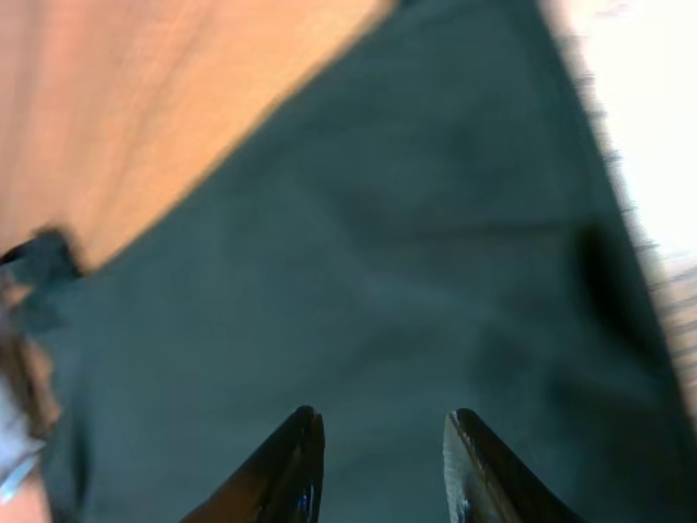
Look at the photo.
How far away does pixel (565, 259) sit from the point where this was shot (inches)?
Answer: The camera is 4.7 inches from pixel (565, 259).
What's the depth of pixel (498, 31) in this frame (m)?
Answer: It's about 0.123 meters away.
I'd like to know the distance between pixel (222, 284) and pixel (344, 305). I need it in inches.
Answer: Just about 3.5 inches.
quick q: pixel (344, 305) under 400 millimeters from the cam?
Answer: Yep
